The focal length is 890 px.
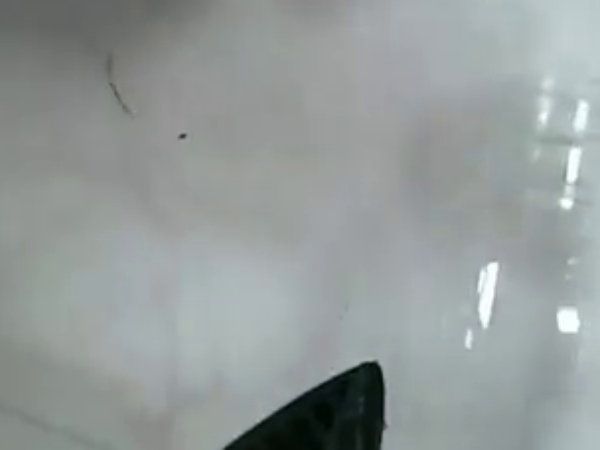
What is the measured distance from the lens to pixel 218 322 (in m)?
0.159

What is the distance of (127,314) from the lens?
163 millimetres

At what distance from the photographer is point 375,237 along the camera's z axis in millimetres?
148

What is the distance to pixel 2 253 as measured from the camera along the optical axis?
16.6 cm

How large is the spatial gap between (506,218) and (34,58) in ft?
0.262

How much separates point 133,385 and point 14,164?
0.141ft

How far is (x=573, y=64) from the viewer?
0.133 m

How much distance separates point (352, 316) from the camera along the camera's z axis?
153mm

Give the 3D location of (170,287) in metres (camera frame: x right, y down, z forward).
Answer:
(-0.022, 0.011, 0.159)

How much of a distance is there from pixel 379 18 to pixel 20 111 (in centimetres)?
6.2

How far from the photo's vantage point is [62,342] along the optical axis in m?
0.168

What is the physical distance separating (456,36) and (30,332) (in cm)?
9.2

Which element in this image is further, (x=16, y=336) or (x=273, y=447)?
(x=16, y=336)

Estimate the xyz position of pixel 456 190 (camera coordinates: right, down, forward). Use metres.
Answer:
(0.025, -0.006, 0.142)

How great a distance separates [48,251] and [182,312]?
0.025 m

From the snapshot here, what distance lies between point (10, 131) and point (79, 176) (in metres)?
0.013

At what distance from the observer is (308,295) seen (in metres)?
0.154

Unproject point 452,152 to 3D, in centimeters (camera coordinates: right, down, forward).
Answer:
(2.4, -1.2, 14.1)

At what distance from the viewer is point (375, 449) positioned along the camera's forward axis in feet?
0.437
